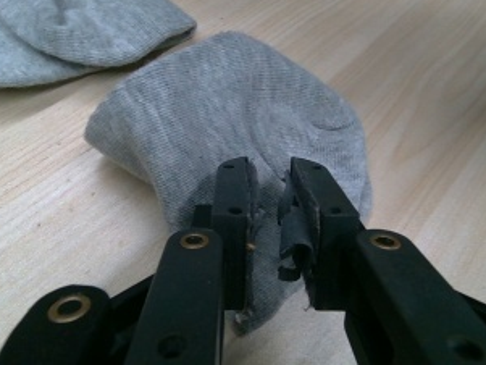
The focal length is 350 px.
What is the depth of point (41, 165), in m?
0.113
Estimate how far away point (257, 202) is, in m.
0.093
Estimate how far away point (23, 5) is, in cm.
11.6
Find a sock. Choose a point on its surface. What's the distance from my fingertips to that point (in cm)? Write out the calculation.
Where the fingertips would meet: pixel (271, 177), depth ≈ 11.2 cm
Sock: pixel (96, 21), depth ≈ 13.3 cm
Forward = object depth - fingertip depth = 13.3 - 11.2 = 2.1 cm
Right of the fingertips ≈ -6.5 cm
Down from the fingertips ≈ -5.9 cm
Straight-line distance = √(forward² + right² + down²) = √(2.1² + (-6.5)² + (-5.9)²) = 9.0 cm
